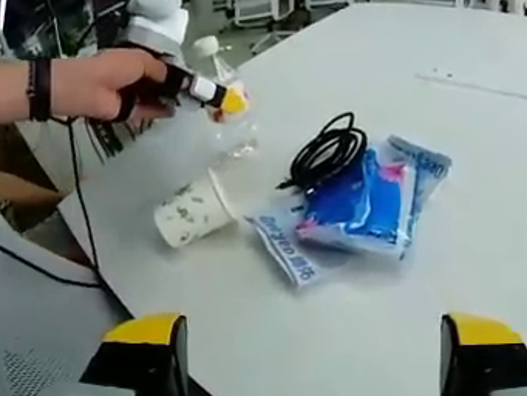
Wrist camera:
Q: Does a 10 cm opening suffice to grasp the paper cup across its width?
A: Yes
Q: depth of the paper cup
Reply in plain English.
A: Approximately 32.5 cm.
